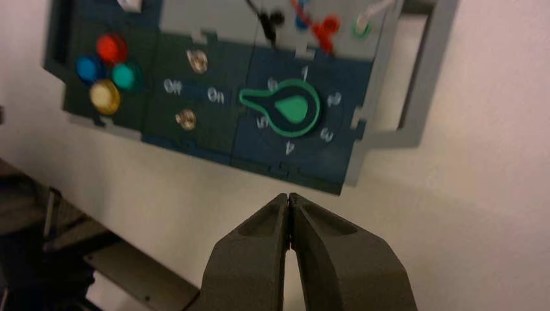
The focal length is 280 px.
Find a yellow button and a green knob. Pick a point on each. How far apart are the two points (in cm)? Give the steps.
Yellow button: at (104, 92), depth ≈ 27.0 cm
Green knob: at (289, 105), depth ≈ 20.6 cm
Offset in the image plane ≈ 18.1 cm
Depth offset = 27.0 - 20.6 = 6.4 cm
Distance = √(offset in the image plane² + depth offset²) = √(18.1² + 6.4²) = 19.2 cm
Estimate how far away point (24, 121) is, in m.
0.443
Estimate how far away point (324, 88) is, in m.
0.219
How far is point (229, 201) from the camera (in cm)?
34.1
